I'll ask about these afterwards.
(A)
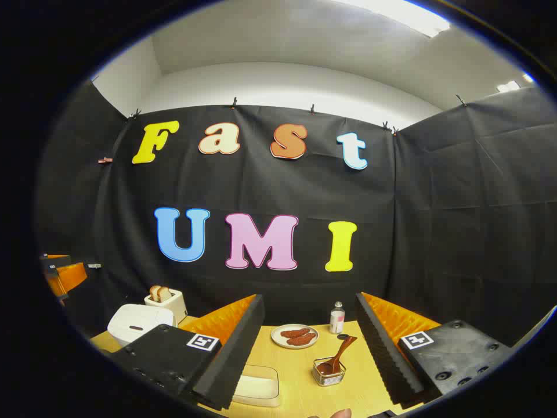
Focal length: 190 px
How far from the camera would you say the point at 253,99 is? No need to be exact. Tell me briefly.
About 113 cm from the camera.
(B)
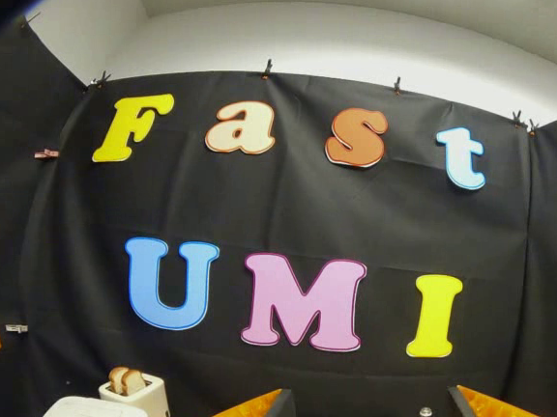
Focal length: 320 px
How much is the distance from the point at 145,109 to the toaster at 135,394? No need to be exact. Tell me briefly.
Close to 109 cm.
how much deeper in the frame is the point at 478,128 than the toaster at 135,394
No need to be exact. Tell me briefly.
About 38 cm further away.
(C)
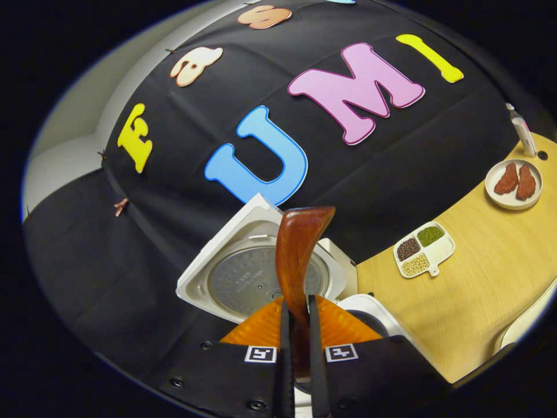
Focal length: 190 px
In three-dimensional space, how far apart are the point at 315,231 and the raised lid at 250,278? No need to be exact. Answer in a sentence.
I get 21 cm.
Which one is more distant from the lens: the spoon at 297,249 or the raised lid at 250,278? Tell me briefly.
The raised lid, by depth.
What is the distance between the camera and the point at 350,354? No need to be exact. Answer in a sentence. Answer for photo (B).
It's 79 cm away.
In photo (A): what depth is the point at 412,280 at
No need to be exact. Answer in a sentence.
The depth is 72 cm.
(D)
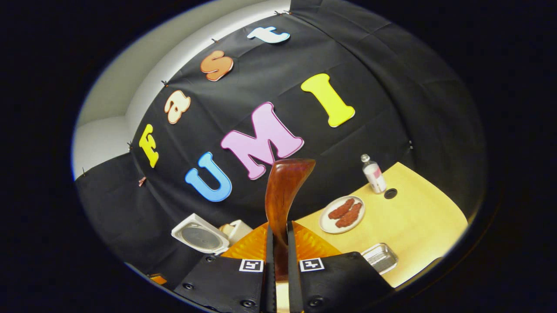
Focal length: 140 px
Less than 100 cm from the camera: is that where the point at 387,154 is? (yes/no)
Yes.
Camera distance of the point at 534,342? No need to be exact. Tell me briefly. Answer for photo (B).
Approximately 64 cm.
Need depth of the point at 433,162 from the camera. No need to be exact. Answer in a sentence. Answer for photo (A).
The point at 433,162 sits about 72 cm away.
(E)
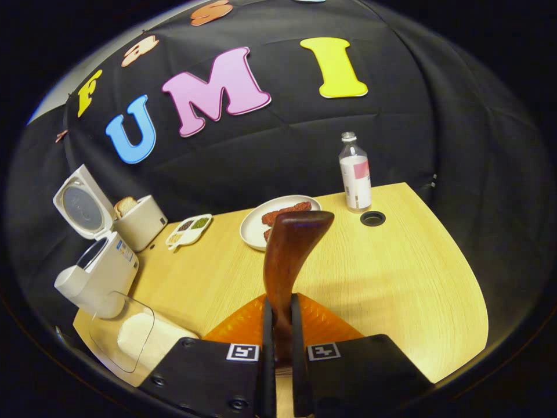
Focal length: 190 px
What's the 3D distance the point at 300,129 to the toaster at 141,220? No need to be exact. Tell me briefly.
Close to 68 cm.
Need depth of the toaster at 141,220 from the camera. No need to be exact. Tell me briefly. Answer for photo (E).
Depth: 58 cm.
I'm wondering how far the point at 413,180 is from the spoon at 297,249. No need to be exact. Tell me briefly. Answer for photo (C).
Just about 55 cm.
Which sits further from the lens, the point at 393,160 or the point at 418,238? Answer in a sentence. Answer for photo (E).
The point at 393,160 is further away.
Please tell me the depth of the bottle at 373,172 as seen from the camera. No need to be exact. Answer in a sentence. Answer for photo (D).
The depth is 39 cm.
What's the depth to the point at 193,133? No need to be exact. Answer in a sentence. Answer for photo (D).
It's about 72 cm away.
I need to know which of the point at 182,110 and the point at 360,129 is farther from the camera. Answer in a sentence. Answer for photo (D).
The point at 182,110 lies farther out.
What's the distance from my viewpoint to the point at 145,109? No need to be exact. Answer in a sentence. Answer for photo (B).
The camera is 110 cm from the point at 145,109.
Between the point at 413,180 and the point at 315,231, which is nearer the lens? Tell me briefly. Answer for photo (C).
the point at 315,231
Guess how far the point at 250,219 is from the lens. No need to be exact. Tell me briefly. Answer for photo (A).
About 91 cm from the camera.
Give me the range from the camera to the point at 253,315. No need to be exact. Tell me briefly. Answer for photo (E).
Approximately 10 cm.
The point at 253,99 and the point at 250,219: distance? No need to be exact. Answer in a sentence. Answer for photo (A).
I get 100 cm.
